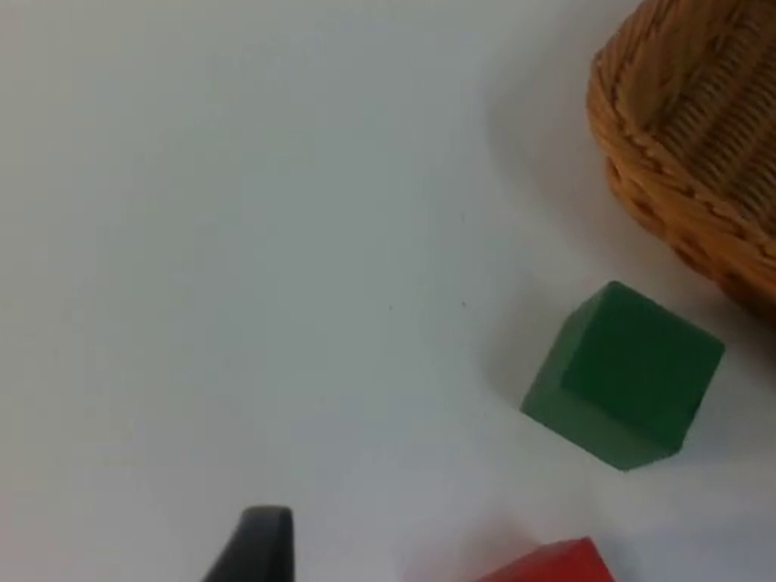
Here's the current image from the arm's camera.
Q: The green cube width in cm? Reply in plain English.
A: Side to side, the width of the green cube is about 6.3 centimetres.
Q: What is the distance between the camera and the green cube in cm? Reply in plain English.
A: The distance between the lens and the green cube is 34.2 centimetres.
